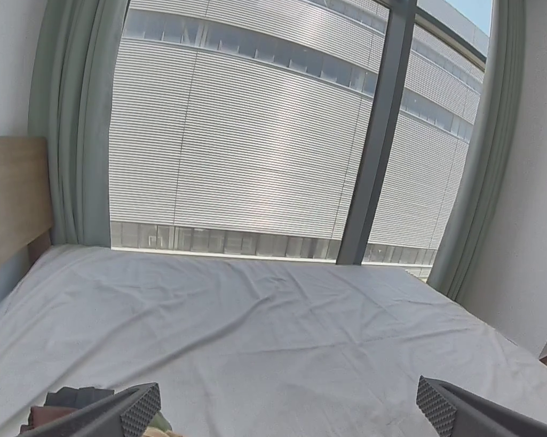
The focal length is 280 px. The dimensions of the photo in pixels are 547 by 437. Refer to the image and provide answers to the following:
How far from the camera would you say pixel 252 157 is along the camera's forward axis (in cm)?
140.0

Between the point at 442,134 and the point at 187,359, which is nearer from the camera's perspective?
the point at 187,359

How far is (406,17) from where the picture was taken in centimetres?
133.6

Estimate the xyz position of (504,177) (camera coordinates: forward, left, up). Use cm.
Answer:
(172.0, -175.3, 35.3)

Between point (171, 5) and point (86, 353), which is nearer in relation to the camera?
point (86, 353)

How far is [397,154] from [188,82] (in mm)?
1226

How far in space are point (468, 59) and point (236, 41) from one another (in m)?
1.686

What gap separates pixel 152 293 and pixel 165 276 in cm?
14.8

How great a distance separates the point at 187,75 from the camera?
121.1cm

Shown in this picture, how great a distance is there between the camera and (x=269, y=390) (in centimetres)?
56.9

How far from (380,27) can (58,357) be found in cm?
211.9

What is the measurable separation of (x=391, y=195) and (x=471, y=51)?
1299 mm

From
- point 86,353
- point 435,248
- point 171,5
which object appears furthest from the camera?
point 435,248

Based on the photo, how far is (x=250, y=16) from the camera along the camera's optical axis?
4.044 ft

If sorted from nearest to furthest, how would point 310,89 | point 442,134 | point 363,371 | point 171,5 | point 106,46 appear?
1. point 363,371
2. point 106,46
3. point 171,5
4. point 310,89
5. point 442,134

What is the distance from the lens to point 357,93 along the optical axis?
4.957 ft

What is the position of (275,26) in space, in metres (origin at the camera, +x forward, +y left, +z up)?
(1.282, -0.003, 0.990)

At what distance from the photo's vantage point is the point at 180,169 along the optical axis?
4.250 feet

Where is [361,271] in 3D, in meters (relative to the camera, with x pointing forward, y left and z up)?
(1.488, -0.494, -0.293)

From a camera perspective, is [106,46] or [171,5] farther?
[171,5]

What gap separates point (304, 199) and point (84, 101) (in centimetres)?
116.2

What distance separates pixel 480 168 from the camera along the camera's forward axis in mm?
1626

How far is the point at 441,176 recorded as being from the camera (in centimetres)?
172.0
